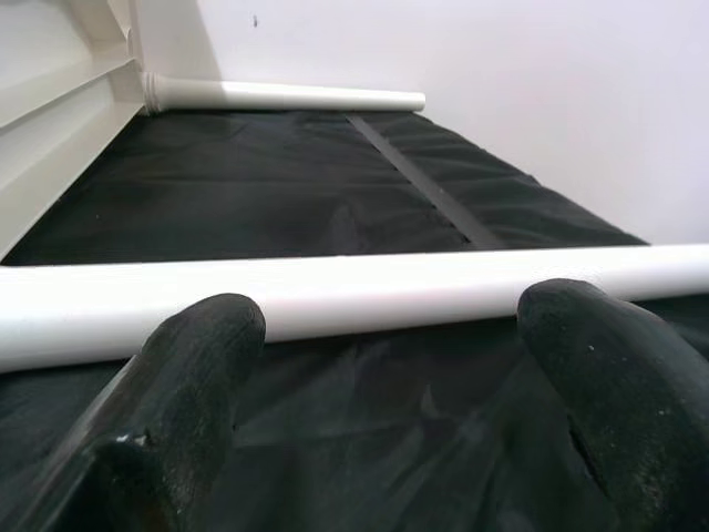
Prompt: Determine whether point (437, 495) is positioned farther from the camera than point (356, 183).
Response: no

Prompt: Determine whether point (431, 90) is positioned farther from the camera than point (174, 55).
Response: yes

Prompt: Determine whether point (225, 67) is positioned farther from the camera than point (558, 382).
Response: yes

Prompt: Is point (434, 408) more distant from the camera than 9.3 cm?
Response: yes

